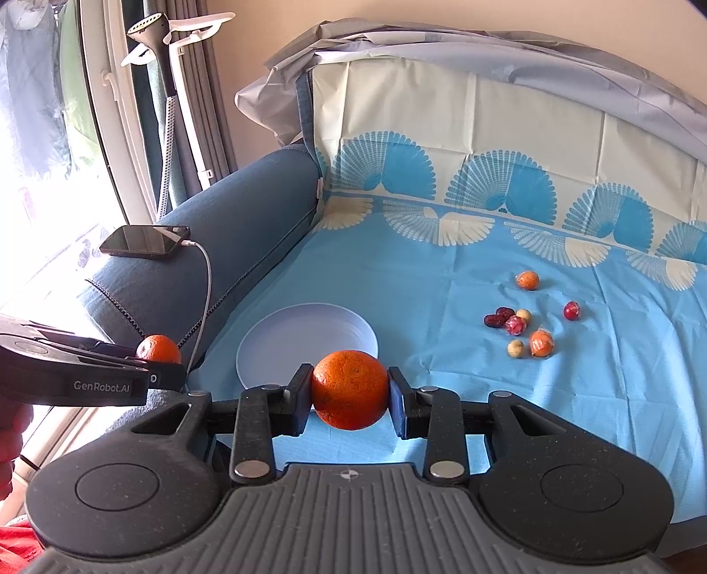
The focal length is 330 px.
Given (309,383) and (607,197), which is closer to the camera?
(309,383)

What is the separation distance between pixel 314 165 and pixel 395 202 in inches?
8.90

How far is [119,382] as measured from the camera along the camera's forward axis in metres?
0.127

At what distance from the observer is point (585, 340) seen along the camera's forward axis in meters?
0.442

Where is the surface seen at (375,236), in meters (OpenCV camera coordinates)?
(0.055, -0.134, 0.732)

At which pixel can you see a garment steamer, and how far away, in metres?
(170,88), 0.683 metres

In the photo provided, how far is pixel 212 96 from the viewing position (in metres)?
0.959

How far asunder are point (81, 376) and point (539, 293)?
635 mm

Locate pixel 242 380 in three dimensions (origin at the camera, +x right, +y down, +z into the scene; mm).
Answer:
(-145, 113, 417)

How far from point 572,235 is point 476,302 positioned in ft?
1.240

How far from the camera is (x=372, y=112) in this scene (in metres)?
0.710

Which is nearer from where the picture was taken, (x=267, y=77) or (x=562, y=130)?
(x=562, y=130)

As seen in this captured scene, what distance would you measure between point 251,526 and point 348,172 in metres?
0.828

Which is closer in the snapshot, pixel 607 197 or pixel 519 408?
pixel 519 408

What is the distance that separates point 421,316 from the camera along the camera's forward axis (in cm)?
53.2

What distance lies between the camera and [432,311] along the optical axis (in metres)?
0.539

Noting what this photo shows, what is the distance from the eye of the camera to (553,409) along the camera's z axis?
1.176 ft

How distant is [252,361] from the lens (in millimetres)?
456

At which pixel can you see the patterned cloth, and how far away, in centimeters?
(442, 274), 60.9 centimeters
